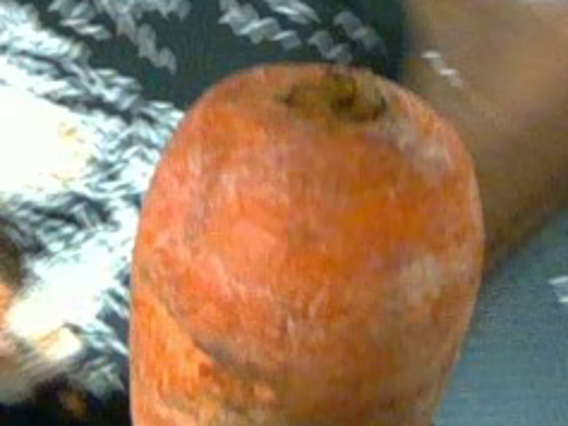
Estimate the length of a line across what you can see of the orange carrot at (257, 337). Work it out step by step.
True size ≈ 3.0 cm
Endpoints: (133, 337), (461, 337)
Size in pixels = 461 − 133 = 328 px
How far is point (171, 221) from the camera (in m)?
0.068
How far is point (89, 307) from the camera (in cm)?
27.0
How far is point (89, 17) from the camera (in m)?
0.263
